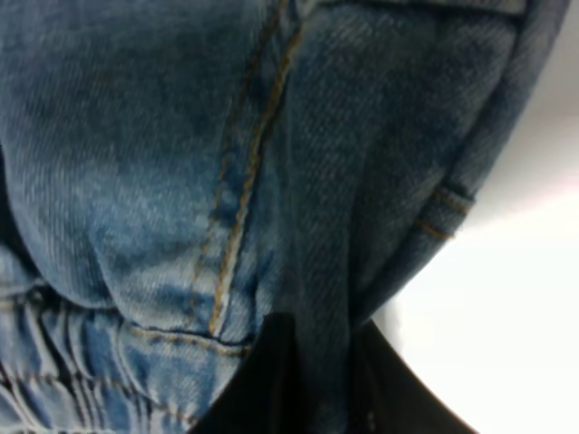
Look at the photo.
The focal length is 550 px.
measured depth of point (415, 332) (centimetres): 13.9
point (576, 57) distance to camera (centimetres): 10.9
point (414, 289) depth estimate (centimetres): 13.4
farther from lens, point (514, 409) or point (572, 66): point (514, 409)
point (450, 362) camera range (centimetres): 13.8
